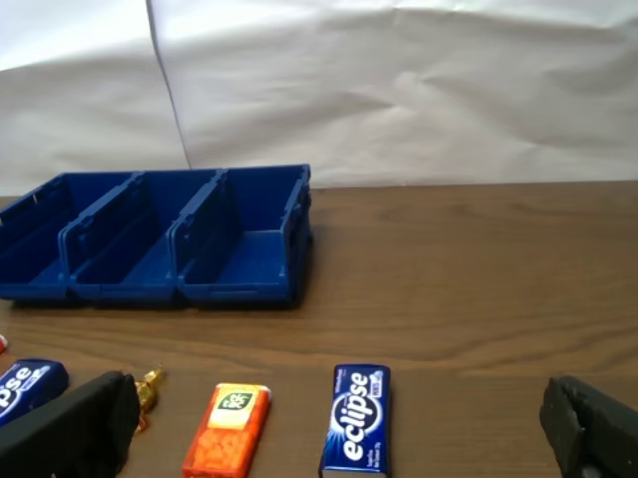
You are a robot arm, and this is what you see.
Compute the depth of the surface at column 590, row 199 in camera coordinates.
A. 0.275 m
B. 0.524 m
B. 0.524 m
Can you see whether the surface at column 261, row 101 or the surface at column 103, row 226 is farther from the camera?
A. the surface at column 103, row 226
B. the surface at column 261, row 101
B. the surface at column 261, row 101
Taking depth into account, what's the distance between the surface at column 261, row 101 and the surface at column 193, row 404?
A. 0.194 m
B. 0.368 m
B. 0.368 m
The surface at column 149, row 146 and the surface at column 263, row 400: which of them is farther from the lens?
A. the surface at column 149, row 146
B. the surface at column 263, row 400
A. the surface at column 149, row 146
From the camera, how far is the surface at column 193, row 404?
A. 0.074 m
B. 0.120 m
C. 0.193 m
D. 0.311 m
D. 0.311 m
